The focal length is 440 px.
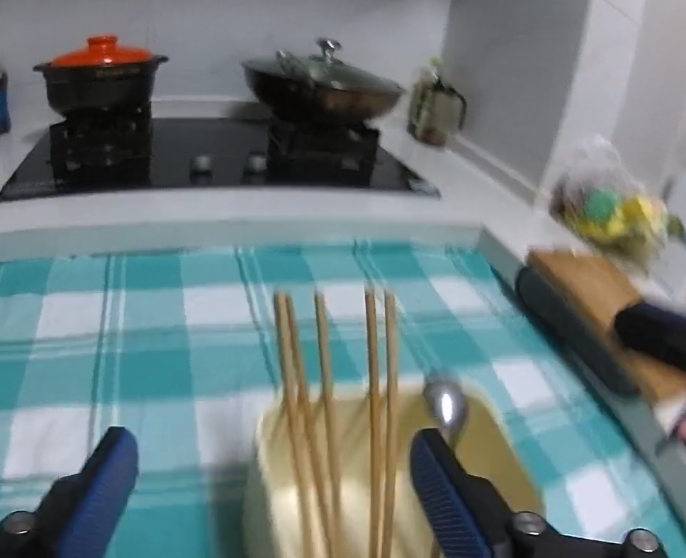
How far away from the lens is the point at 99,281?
47.4cm

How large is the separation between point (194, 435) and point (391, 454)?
17.6 cm

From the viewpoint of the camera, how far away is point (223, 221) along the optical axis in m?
0.555

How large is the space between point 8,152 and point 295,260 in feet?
2.063

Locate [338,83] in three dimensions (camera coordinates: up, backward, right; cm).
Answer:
(32.9, -68.7, 0.2)

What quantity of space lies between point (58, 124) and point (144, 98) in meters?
0.161

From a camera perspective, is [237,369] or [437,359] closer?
[237,369]

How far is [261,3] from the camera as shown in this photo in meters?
0.889

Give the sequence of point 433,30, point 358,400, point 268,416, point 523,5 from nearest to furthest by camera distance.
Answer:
point 268,416 → point 358,400 → point 523,5 → point 433,30

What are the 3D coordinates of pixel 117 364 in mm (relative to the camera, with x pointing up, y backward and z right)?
(-82, -380, -219)

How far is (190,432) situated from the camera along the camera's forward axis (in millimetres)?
342

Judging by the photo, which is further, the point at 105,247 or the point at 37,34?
the point at 37,34

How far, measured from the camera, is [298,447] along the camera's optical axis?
0.243m

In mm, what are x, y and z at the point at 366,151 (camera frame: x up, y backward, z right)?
(251, -840, 50)

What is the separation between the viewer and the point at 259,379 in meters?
0.409

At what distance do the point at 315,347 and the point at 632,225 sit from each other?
0.658 metres

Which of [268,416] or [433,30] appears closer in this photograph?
[268,416]

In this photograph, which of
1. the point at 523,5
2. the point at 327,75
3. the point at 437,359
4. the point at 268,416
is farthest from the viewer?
the point at 523,5

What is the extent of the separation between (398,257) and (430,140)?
581 mm

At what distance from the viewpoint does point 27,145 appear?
27.00 inches

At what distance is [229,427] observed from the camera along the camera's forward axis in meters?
0.356

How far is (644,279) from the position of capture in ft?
2.455

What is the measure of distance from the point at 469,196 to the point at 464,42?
511 mm
